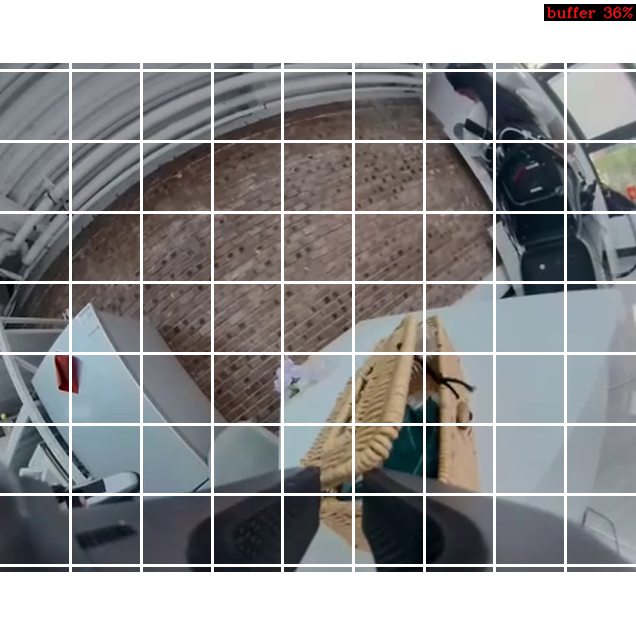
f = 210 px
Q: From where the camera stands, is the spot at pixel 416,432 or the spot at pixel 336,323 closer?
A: the spot at pixel 416,432
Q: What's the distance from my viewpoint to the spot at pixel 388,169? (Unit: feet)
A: 6 ft
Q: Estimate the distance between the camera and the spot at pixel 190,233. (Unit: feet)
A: 5 ft
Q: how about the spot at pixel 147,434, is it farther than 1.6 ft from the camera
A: yes
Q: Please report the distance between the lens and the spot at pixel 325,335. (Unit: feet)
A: 5 ft
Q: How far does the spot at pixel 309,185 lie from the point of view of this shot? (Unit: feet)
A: 5 ft
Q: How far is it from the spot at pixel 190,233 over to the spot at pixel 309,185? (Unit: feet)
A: 3 ft
